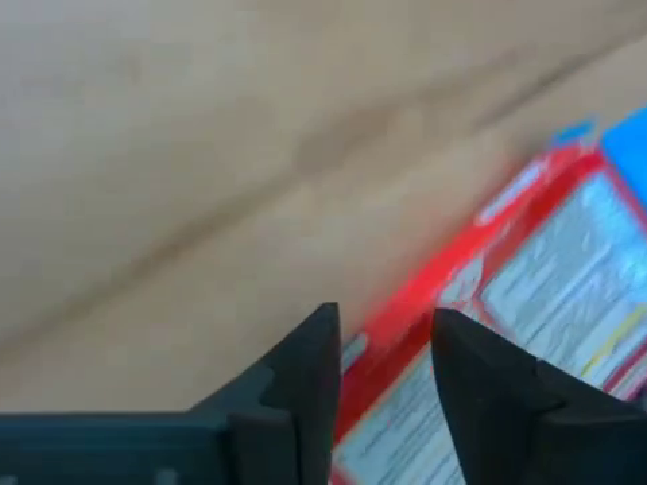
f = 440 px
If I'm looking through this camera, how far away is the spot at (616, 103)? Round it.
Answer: 0.16 meters
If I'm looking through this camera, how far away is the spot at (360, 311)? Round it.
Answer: 0.12 meters
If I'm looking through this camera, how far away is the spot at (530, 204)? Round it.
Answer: 0.11 meters
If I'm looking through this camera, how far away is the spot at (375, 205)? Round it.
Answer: 0.13 meters
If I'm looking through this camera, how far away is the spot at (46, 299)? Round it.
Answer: 0.10 meters
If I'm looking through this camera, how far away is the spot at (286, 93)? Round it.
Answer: 0.12 meters
